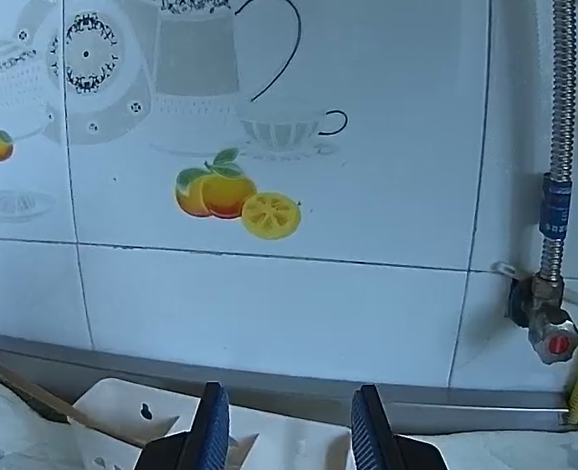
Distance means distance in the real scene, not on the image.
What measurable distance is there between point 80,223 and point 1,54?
0.570ft

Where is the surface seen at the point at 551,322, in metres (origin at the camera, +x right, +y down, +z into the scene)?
(0.178, 0.057, 0.314)

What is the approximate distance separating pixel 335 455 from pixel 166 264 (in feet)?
0.686

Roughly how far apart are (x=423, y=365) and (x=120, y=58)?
353 mm

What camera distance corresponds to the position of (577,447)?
1.215 ft

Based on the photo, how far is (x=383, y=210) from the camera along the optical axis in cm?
38.2

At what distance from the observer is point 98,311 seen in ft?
1.483

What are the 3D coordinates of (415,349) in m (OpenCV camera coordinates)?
(0.105, 0.094, 0.412)

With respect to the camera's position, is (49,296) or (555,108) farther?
(49,296)

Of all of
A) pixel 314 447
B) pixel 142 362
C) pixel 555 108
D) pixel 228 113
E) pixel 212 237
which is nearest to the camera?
pixel 555 108

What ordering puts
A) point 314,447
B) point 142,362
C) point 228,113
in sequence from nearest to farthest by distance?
point 314,447 < point 228,113 < point 142,362

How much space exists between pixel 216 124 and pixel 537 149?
0.792 ft

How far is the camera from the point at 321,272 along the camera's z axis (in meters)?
0.405

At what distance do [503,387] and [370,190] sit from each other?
212 millimetres

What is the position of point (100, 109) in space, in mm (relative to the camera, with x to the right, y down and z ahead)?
(-152, -104, 392)

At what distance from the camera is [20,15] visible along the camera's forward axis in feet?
1.232

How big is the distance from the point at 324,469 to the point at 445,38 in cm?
31.2

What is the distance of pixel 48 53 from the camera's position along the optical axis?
1.257ft

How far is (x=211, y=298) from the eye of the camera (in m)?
0.429

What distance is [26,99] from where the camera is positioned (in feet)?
1.306

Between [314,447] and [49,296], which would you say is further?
[49,296]

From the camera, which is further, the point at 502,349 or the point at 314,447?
the point at 502,349

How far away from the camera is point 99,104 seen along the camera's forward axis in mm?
391
